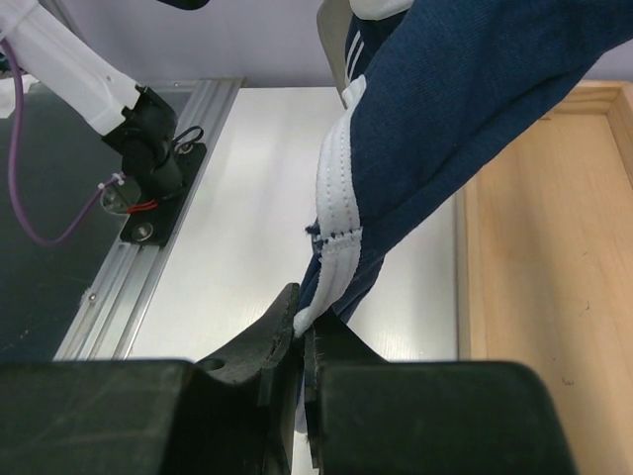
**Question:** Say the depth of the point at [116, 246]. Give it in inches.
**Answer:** 21.1in

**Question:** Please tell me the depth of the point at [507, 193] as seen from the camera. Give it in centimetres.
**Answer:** 51.3cm

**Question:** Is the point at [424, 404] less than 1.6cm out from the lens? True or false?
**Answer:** false

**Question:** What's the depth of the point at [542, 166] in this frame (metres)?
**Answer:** 0.534m

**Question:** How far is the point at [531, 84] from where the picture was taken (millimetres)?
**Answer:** 111mm

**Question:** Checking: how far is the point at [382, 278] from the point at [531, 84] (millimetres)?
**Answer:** 366mm

